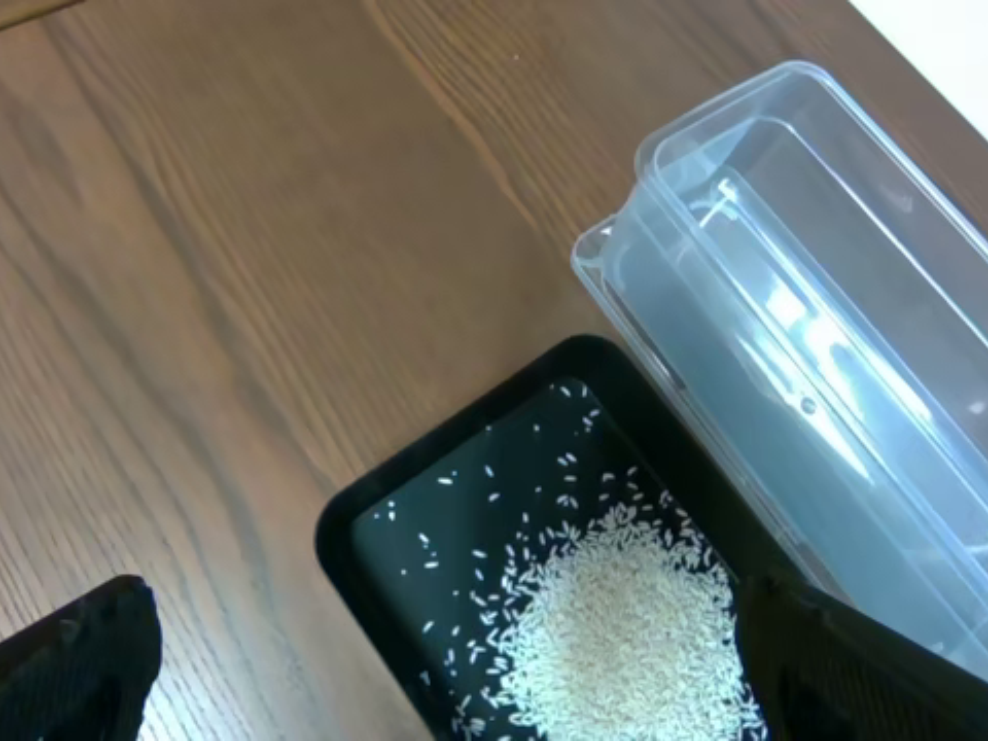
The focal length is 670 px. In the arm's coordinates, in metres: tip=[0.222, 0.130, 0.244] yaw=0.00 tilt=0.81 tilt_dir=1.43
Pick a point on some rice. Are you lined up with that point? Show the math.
Rice: at (612, 628)
Spot straight below the gripper: (362, 611)
Gap right in the image ≈ 0.127 m
Gap up in the image ≈ -0.007 m
Image right, in the arm's axes = (cos(yaw), sin(yaw)) = (cos(0.00), sin(0.00)) = (1.000, 0.000)
Image up, in the arm's axes = (-sin(yaw), cos(yaw)) = (0.000, 1.000)
Move = gap right × image right + gap up × image up = 0.127 × (1.000, 0.000) + (-0.007) × (0.000, 1.000) = (0.127, -0.007) m
Target = tip + move = (0.222, 0.130) + (0.127, -0.007) = (0.349, 0.123) m
Distance to move = √(0.127² + (-0.007)²) = 0.127 m
Lined up (within 0.02 m)? 0.127 ≥ 0.02, so no
